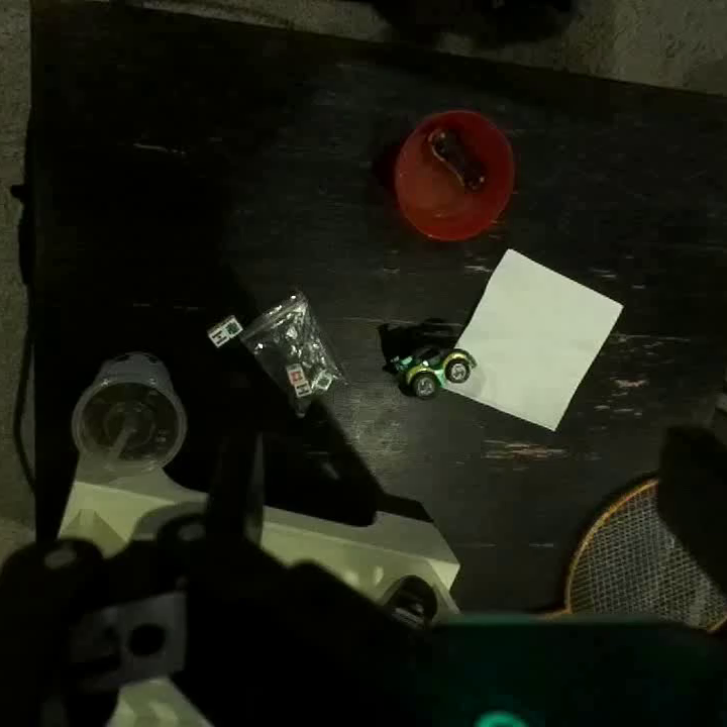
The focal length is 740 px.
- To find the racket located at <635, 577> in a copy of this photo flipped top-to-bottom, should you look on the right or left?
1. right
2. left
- 1. right
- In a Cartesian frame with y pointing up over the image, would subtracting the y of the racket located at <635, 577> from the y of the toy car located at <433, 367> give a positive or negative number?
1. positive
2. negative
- 1. positive
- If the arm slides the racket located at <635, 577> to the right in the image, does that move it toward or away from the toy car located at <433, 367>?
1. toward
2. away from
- 2. away from
